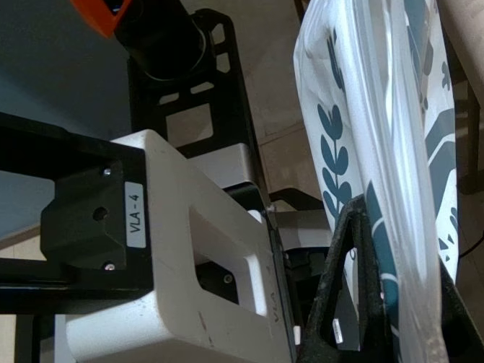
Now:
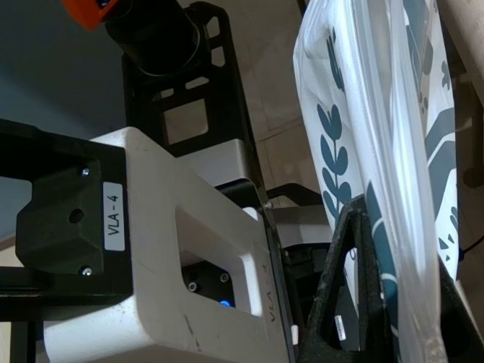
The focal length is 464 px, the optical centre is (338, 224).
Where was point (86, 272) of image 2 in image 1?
[109, 267]
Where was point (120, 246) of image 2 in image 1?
[142, 243]
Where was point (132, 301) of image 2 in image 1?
[152, 296]
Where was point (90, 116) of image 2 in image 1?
[90, 119]
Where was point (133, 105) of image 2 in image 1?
[138, 109]
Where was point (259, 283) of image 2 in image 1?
[263, 284]
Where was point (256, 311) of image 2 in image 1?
[261, 311]
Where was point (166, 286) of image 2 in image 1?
[183, 283]
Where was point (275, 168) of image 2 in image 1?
[273, 173]
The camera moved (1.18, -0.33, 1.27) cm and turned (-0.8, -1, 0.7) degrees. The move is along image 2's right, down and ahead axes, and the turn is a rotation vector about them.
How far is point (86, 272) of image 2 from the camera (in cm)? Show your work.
Same point in image 1: (109, 267)
Lens distortion: small
Corrected for the turn = (109, 267) rotated by (0.8, 1, -0.7) degrees = (120, 263)
Parallax in x = 120 - 86 = 34 px
Pixels from centre = 120 - 338 = -218 px
Depth = (focal length * move right - pixels from centre * move ahead) / parallax = (464 * 1.18 - (-218) * 1.27) / 34 = (547.52 - (-276.86)) / 34 = 824.38 / 34 = 24.2 cm
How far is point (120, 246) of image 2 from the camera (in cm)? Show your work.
Same point in image 1: (142, 243)
Lens distortion: small
Corrected for the turn = (142, 243) rotated by (0.8, 1, -0.7) degrees = (152, 239)
Parallax in x = 152 - 120 = 32 px
Pixels from centre = 152 - 338 = -186 px
Depth = (focal length * move right - pixels from centre * move ahead) / parallax = (464 * 1.18 - (-186) * 1.27) / 32 = (547.52 - (-236.22)) / 32 = 783.74 / 32 = 24.5 cm
